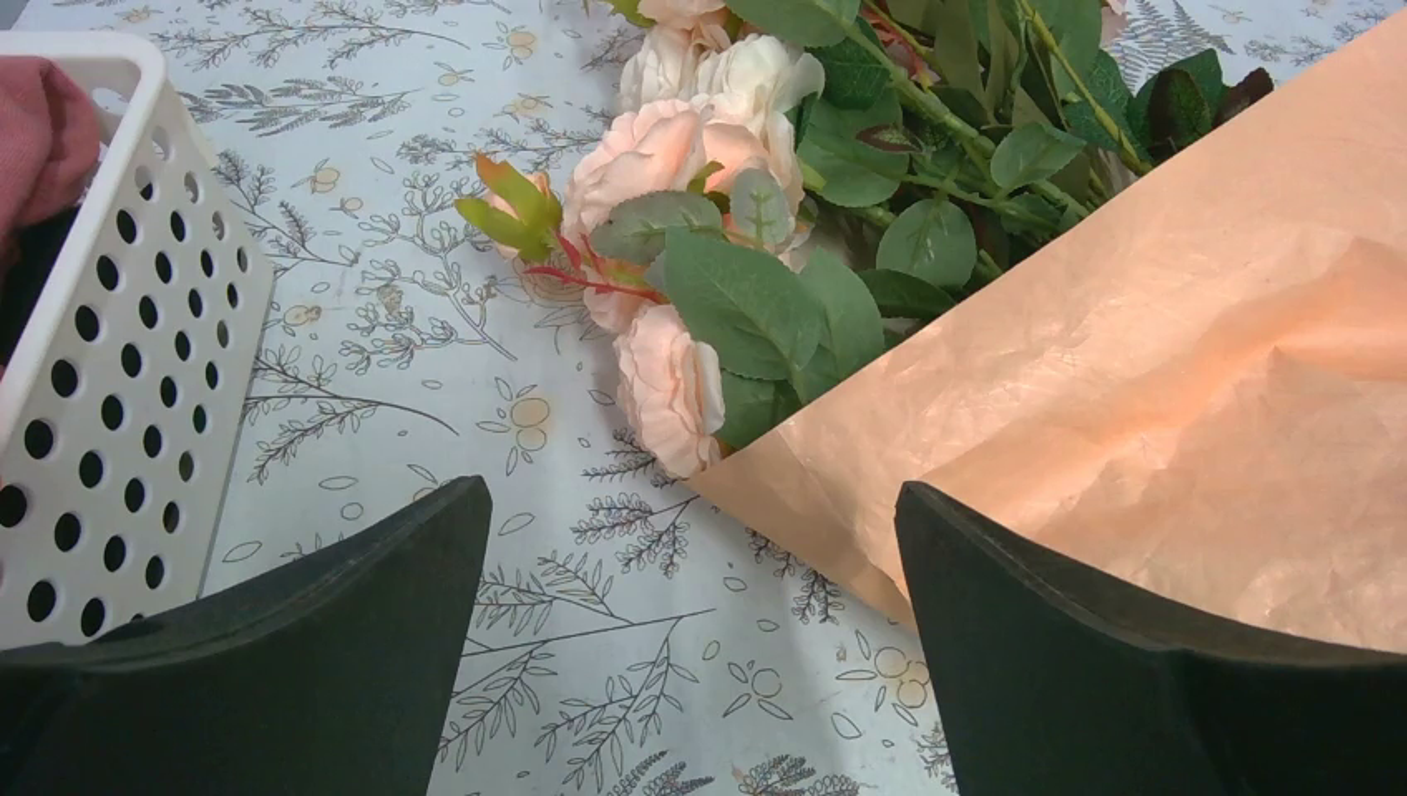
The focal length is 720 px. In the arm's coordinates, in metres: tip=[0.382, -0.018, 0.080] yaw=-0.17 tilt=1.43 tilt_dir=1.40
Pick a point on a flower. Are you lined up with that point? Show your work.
Flower: at (671, 377)
Spot straight below the gripper: (684, 599)
Error right in the image: about -0.007 m
Error up in the image: about 0.052 m
Image right, in the arm's axes = (cos(yaw), sin(yaw)) = (cos(-0.17), sin(-0.17)) = (0.986, -0.169)
Image up, in the arm's axes = (-sin(yaw), cos(yaw)) = (0.169, 0.986)
Move = error right * image right + error up * image up = -0.007 * (0.986, -0.169) + 0.052 * (0.169, 0.986) = (0.002, 0.052) m
New position = tip + move = (0.382, -0.018) + (0.002, 0.052) = (0.384, 0.034) m
Length of the move = sqrt(0.002^2 + 0.052^2) = 0.052 m
Lined up (within 0.02 m)? 0.052 >= 0.02, so no
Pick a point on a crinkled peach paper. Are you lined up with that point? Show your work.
Crinkled peach paper: at (1145, 402)
Spot straight below the gripper: (684, 599)
Error right in the image: about 0.113 m
Error up in the image: about 0.034 m
Image right, in the arm's axes = (cos(yaw), sin(yaw)) = (cos(-0.17), sin(-0.17)) = (0.986, -0.169)
Image up, in the arm's axes = (-sin(yaw), cos(yaw)) = (0.169, 0.986)
Move = error right * image right + error up * image up = 0.113 * (0.986, -0.169) + 0.034 * (0.169, 0.986) = (0.117, 0.014) m
New position = tip + move = (0.382, -0.018) + (0.117, 0.014) = (0.499, -0.004) m
Length of the move = sqrt(0.117^2 + 0.014^2) = 0.118 m
Lined up (within 0.02 m)? 0.118 >= 0.02, so no
